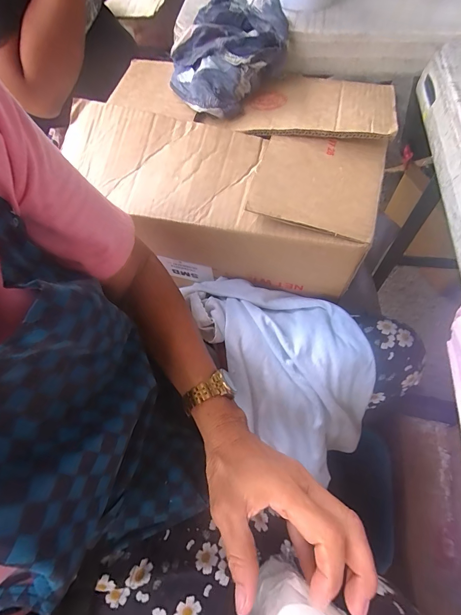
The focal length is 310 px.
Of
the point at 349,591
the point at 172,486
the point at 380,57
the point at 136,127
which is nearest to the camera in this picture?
the point at 349,591

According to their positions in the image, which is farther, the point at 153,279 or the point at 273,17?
the point at 273,17

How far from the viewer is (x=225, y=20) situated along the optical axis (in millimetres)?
394

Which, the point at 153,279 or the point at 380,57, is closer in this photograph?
the point at 153,279

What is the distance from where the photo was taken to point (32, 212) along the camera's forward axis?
0.194 meters

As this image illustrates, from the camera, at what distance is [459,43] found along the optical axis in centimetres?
37.1

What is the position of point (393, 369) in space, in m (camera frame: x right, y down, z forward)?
(0.187, 0.072, 0.359)

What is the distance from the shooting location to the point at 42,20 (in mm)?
542

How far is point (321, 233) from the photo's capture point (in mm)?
311

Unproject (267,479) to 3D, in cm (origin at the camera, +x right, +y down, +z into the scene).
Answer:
(2.6, 11.9, 21.7)

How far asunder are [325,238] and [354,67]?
299mm

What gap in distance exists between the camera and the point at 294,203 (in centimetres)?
31.7

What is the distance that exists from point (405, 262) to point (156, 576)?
602 mm

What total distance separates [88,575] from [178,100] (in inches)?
20.62

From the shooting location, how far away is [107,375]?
0.222 m

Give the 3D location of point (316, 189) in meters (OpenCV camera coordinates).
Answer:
(0.090, -0.122, 0.325)

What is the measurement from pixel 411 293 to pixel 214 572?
103.9cm

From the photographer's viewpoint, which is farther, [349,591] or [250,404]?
[250,404]

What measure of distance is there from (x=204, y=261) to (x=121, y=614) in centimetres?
35.7

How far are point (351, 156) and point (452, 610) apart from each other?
705mm

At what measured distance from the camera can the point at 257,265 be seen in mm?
381

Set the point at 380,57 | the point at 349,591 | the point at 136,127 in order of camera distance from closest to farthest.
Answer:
the point at 349,591, the point at 136,127, the point at 380,57

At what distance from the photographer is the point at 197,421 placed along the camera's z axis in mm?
280
